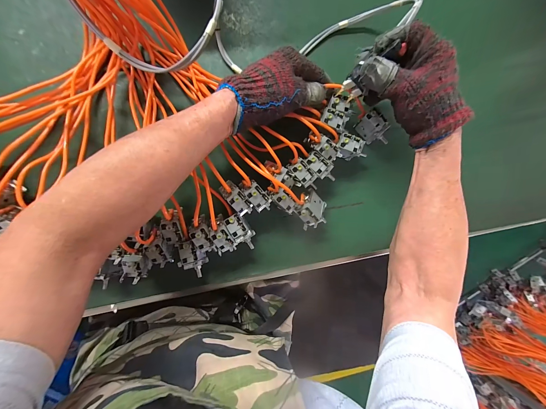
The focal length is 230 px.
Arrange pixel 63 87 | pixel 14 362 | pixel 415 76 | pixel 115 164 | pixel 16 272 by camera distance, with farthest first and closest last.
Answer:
1. pixel 63 87
2. pixel 415 76
3. pixel 115 164
4. pixel 16 272
5. pixel 14 362

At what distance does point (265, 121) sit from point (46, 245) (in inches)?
9.35

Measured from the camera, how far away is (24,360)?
13.5cm

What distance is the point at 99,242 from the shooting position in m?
0.199

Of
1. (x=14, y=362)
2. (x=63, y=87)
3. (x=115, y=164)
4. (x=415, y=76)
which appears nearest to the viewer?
(x=14, y=362)

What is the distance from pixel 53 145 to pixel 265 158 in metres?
0.273

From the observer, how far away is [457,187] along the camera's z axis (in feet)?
0.898

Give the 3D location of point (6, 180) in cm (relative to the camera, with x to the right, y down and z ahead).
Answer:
(-30.4, -2.8, 26.2)

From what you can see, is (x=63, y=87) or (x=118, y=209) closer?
(x=118, y=209)

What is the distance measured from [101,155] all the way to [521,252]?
1909mm

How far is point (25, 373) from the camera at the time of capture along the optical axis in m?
0.135

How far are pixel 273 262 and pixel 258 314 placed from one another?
115 mm

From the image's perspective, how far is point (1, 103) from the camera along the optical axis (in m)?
0.277

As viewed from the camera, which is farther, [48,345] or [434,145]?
[434,145]

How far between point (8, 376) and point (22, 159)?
0.251 metres

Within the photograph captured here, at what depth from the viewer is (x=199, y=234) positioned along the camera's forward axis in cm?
30.6

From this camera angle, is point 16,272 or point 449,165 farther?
point 449,165

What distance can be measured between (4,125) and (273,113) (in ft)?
1.053

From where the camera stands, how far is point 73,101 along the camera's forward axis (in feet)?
1.021

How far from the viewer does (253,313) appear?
419 millimetres

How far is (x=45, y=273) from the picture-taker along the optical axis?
161mm

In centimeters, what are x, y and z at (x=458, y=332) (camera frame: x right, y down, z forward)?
(70.5, 48.8, 87.3)

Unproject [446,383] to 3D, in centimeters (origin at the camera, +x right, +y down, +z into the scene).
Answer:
(15.4, 15.9, 20.3)
